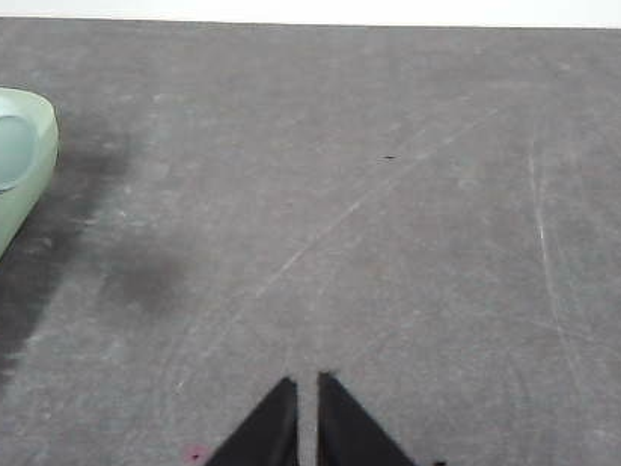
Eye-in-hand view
What's the distance from my viewpoint to pixel <222, 406>?
Options: 0.270 m | 0.141 m
Answer: 0.270 m
Tell me which of pixel <575, 231> and pixel <418, 115> sits nearer to the lens.
Options: pixel <575, 231> | pixel <418, 115>
Answer: pixel <575, 231>
I'm wondering how far pixel <190, 276> is from pixel <306, 223>.
Options: 0.077 m | 0.127 m | 0.046 m
Answer: 0.077 m
Which of these two is further from the camera: pixel <481, 347>, pixel <309, 202>?
Options: pixel <309, 202> | pixel <481, 347>
Answer: pixel <309, 202>
Length of the straight line joining pixel <418, 115> and pixel <222, 406>?
Options: 0.306 m | 0.195 m
Answer: 0.306 m
I want to know how far pixel <190, 276> is from the camera.
Options: 0.605 m | 0.339 m
Answer: 0.339 m
Estimate depth: pixel <306, 223>.
Options: 0.270 m | 0.381 m | 0.539 m
Answer: 0.381 m
